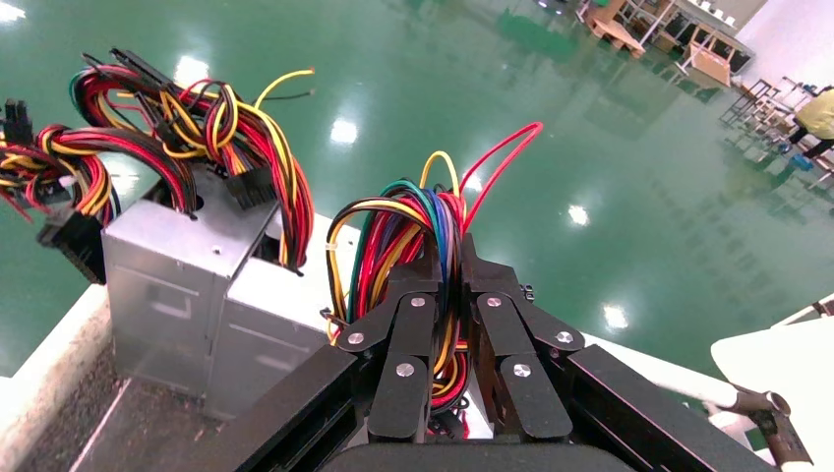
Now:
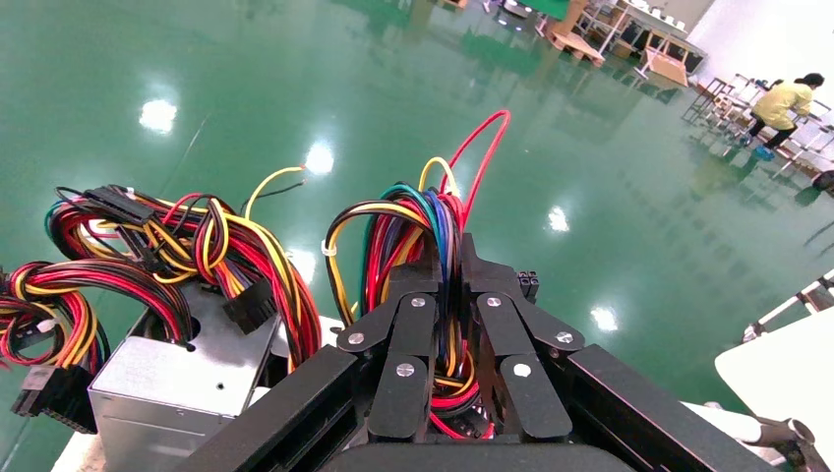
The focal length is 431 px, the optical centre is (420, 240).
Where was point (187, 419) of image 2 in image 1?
[185, 273]
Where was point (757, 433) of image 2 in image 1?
[733, 399]
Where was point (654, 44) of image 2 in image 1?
[699, 39]
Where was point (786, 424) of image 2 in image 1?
[764, 395]
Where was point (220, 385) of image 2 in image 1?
[217, 251]
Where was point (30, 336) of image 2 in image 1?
[51, 196]
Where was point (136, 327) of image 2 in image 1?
[146, 192]
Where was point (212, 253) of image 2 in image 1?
[221, 133]
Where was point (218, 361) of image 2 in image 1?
[217, 232]
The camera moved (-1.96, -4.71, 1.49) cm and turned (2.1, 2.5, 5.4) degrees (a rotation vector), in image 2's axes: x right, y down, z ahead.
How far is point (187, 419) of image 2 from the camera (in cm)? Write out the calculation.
Same point in image 1: (185, 273)
Lens distortion: small
With the camera's turn undone = (185, 273) rotated by (-2.1, -2.5, -5.4) degrees = (164, 314)
Parallax in y = 314 - 419 = -105 px
Pixels from centre = 314 - 240 = 74 px
Depth = (focal length * move down - pixels from centre * move ahead) / parallax = (431 * (-4.71) - 74 * 1.49) / (-105) = (-2030.01 - 110.26) / (-105) = -2140.27 / (-105) = 20.4 cm
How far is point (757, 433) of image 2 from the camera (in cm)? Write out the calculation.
Same point in image 1: (733, 399)
Lens distortion: small
With the camera's turn undone = (733, 399) rotated by (-2.1, -2.5, -5.4) degrees = (723, 383)
Parallax in y = 383 - 433 = -50 px
Pixels from centre = 383 - 240 = 143 px
Depth = (focal length * move down - pixels from centre * move ahead) / parallax = (431 * (-4.71) - 143 * 1.49) / (-50) = (-2030.01 - 213.07) / (-50) = -2243.08 / (-50) = 44.9 cm
